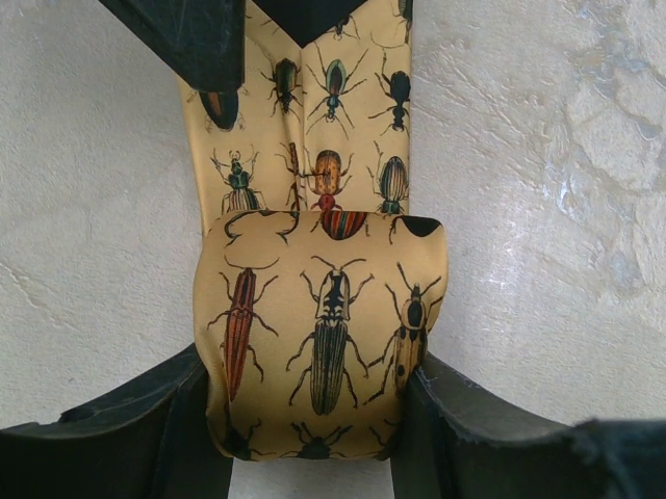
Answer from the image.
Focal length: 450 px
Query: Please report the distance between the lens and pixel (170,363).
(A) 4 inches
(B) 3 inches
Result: (A) 4 inches
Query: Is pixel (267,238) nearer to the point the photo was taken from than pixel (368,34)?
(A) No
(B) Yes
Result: (B) Yes
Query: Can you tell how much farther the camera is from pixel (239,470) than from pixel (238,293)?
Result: 2 inches
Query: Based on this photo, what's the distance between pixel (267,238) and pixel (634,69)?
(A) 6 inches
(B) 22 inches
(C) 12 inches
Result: (A) 6 inches
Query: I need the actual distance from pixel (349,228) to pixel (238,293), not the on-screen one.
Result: 1 inch
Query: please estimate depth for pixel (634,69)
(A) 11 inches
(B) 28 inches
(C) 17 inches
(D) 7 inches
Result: (D) 7 inches
